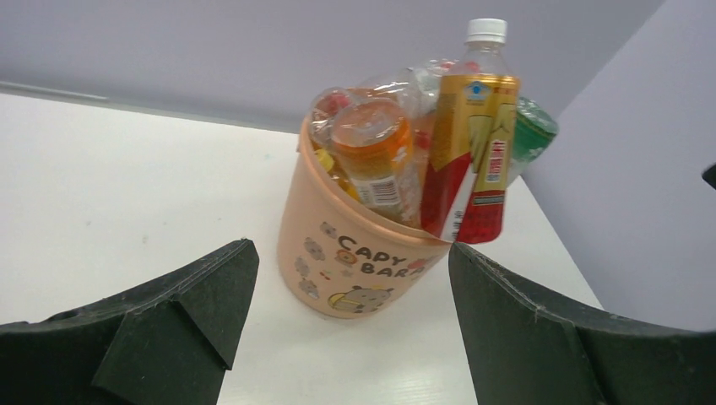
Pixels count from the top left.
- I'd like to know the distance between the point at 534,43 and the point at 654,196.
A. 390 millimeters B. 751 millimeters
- A
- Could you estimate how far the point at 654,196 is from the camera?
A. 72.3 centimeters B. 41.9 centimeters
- A
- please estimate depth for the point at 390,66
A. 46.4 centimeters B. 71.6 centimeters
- B
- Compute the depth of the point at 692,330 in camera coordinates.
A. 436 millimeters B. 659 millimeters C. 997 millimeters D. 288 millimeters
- B
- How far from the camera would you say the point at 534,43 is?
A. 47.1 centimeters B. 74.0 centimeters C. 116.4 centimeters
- B
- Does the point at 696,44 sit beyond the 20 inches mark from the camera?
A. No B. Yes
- B
